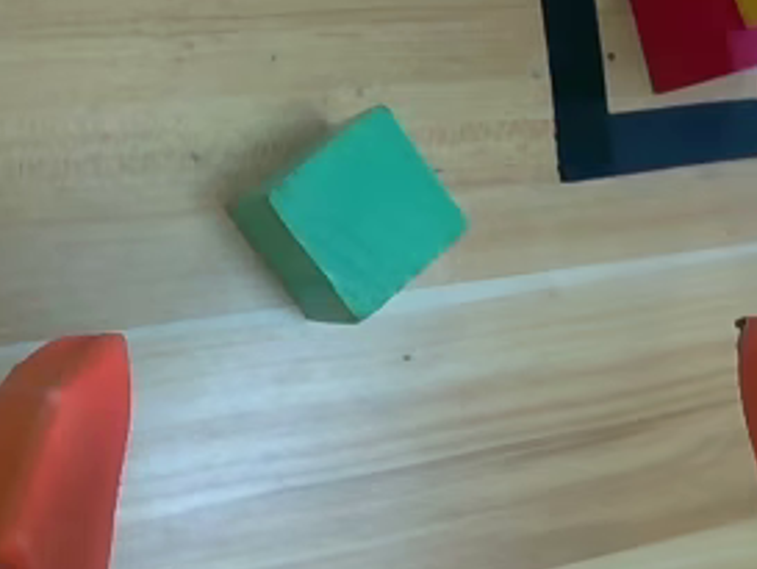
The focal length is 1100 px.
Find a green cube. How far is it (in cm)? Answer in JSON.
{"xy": [350, 212], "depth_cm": 27.3}
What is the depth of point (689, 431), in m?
0.357
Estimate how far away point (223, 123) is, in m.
0.303
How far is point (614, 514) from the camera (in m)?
0.347
